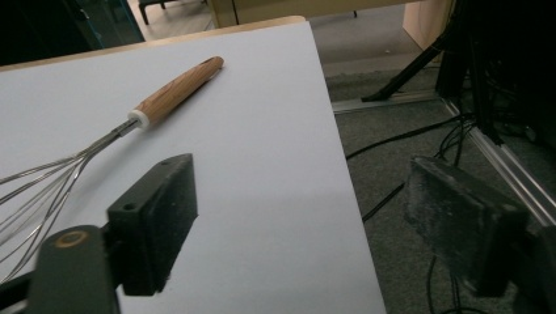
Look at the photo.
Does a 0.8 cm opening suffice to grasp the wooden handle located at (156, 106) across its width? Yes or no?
no
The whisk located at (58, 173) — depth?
21.6 cm
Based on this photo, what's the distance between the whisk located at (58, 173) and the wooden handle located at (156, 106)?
8.9 cm
